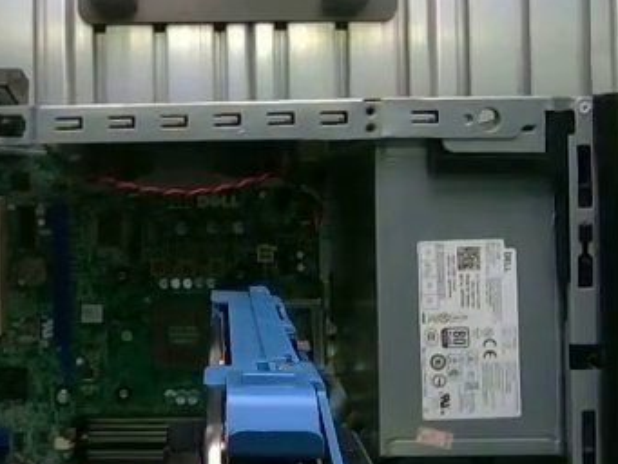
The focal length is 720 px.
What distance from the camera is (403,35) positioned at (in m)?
0.47

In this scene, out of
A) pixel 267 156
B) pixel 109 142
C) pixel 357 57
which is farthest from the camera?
pixel 357 57

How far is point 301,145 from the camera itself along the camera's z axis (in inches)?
16.67

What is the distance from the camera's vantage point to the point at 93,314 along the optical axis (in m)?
0.45

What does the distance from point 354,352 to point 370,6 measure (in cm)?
22.6

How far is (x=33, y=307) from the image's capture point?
442 mm

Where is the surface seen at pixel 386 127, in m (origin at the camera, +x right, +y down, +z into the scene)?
(0.032, -0.044, 0.301)

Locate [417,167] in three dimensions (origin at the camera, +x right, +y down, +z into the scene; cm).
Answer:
(4.7, -2.8, 31.9)

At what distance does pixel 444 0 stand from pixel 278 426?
15.91 inches

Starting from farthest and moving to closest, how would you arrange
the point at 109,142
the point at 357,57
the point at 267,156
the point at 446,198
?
the point at 357,57 > the point at 267,156 > the point at 446,198 > the point at 109,142

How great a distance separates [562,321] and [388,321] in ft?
0.24

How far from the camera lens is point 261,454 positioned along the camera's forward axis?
0.13 meters

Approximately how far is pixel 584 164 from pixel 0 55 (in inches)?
14.05

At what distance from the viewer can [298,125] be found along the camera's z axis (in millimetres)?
296

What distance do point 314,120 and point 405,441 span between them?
14.5 cm

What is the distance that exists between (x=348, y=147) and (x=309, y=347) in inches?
5.32

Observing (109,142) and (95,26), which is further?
(95,26)

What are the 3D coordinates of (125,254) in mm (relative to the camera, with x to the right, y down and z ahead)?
(-116, 14, 448)

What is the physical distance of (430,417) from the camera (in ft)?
1.07

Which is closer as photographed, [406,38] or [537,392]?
[537,392]

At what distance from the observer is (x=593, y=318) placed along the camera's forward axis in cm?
32.0

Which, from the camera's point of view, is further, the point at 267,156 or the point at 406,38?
the point at 406,38

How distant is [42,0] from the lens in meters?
0.45
